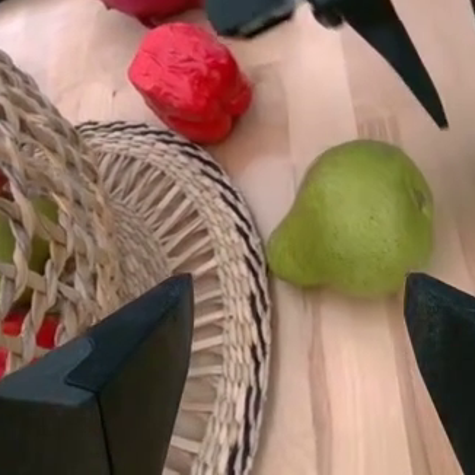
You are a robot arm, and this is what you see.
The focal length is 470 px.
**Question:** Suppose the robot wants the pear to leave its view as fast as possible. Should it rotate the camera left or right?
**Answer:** left

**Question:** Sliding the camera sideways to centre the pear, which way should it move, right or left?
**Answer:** right

